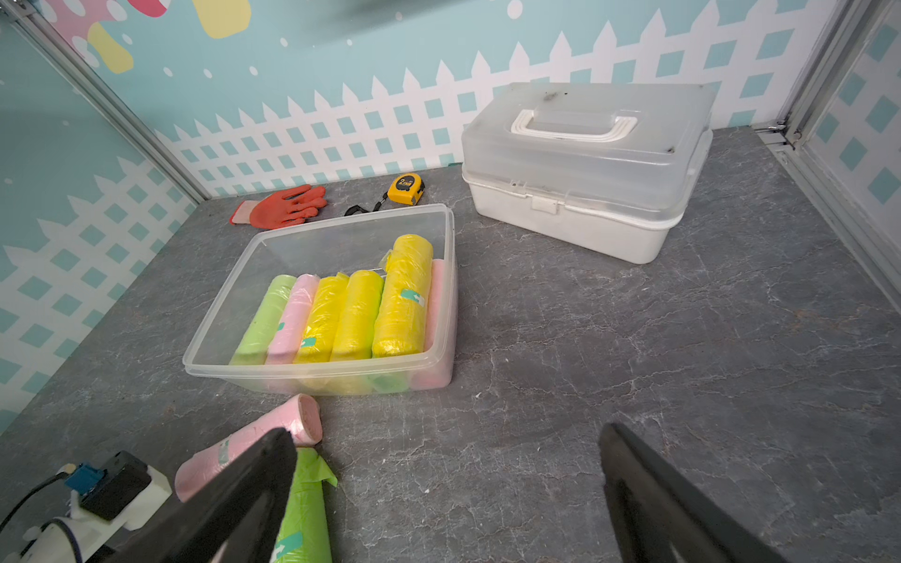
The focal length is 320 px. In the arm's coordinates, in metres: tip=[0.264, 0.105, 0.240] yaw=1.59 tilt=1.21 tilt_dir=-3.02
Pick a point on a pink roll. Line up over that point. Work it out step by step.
Pink roll: at (295, 417)
Spot straight below the gripper: (513, 535)
Error right in the image ≈ -0.205 m
Error up in the image ≈ 0.087 m
Image right, in the arm's axes = (cos(yaw), sin(yaw)) = (cos(1.59), sin(1.59)) = (-0.019, 1.000)
Image up, in the arm's axes = (-sin(yaw), cos(yaw)) = (-1.000, -0.019)
Move = error right × image right + error up × image up = -0.205 × (-0.019, 1.000) + 0.087 × (-1.000, -0.019) = (-0.083, -0.207) m
Goal = tip + move = (0.264, 0.105) + (-0.083, -0.207) = (0.181, -0.102) m
Length of the move = √((-0.083)² + (-0.207)²) = 0.223 m
Already lined up (within 0.02 m)? 0.223 ≥ 0.02, so no
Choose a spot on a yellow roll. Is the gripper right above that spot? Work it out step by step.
Yellow roll: at (399, 338)
Spot straight below the gripper: (513, 535)
Error right in the image ≈ -0.080 m
Error up in the image ≈ 0.129 m
Image right, in the arm's axes = (cos(yaw), sin(yaw)) = (cos(1.59), sin(1.59)) = (-0.019, 1.000)
Image up, in the arm's axes = (-sin(yaw), cos(yaw)) = (-1.000, -0.019)
Move = error right × image right + error up × image up = -0.080 × (-0.019, 1.000) + 0.129 × (-1.000, -0.019) = (-0.127, -0.082) m
Goal = tip + move = (0.264, 0.105) + (-0.127, -0.082) = (0.137, 0.023) m
Length of the move = √((-0.127)² + (-0.082)²) = 0.151 m
Lined up (within 0.02 m)? 0.151 ≥ 0.02, so no
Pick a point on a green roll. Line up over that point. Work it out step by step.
Green roll: at (261, 331)
Spot straight below the gripper: (513, 535)
Error right in the image ≈ -0.290 m
Error up in the image ≈ 0.192 m
Image right, in the arm's axes = (cos(yaw), sin(yaw)) = (cos(1.59), sin(1.59)) = (-0.019, 1.000)
Image up, in the arm's axes = (-sin(yaw), cos(yaw)) = (-1.000, -0.019)
Move = error right × image right + error up × image up = -0.290 × (-0.019, 1.000) + 0.192 × (-1.000, -0.019) = (-0.186, -0.294) m
Goal = tip + move = (0.264, 0.105) + (-0.186, -0.294) = (0.078, -0.189) m
Length of the move = √((-0.186)² + (-0.294)²) = 0.348 m
Already lined up (within 0.02 m)? 0.348 ≥ 0.02, so no
